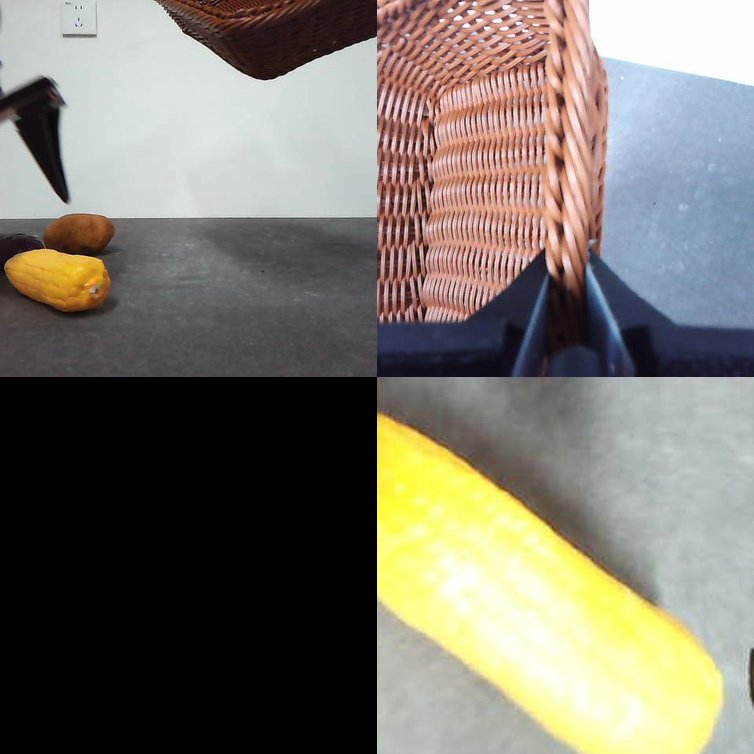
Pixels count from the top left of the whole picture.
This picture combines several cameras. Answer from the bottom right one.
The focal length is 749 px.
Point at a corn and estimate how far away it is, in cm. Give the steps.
Location: (496, 591)
Opposite edges: (445, 648), (541, 521)
Span in the image = √((541 - 445)² + (648 - 521)²) = 159 px
Actual span ≈ 3.8 cm
Distance = focal length × actual span / span in the image = 749 × 3.8 / 159 = 17.9 cm
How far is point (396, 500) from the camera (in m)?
0.162
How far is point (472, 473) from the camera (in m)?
0.172
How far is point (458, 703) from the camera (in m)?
0.209
